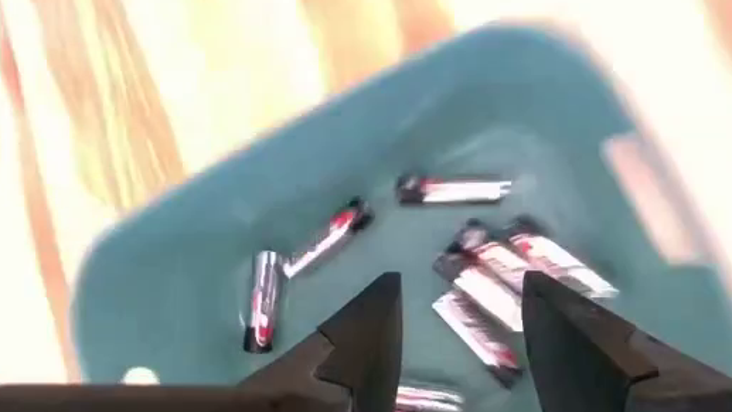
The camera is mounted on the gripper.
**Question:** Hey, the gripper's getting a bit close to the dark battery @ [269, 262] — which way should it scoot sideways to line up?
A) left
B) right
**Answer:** A)

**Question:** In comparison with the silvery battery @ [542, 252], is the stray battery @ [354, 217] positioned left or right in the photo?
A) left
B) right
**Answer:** A)

